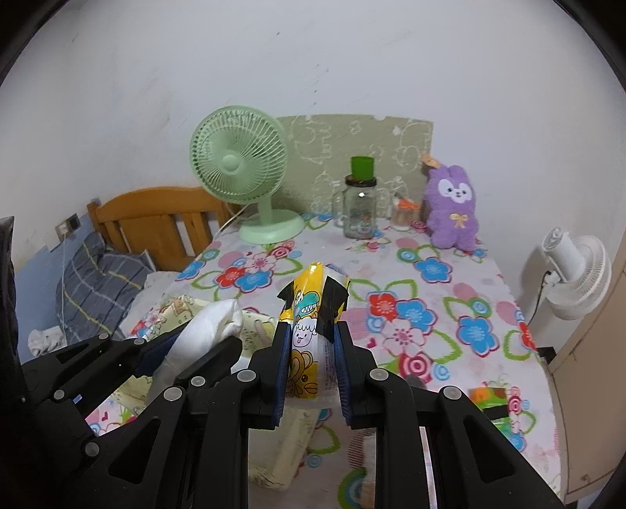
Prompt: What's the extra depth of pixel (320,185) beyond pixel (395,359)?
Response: by 34.9 cm

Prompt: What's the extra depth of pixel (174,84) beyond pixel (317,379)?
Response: by 40.5 cm

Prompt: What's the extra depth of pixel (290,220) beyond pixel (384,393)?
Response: by 54.1 cm

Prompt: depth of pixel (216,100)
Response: Somewhere near 53.2 cm.

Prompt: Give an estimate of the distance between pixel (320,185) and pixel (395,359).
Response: I get 50.4 cm.

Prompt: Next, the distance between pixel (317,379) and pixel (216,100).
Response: Just about 74.0 cm.

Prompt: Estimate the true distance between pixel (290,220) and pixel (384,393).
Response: Around 57.1 cm.

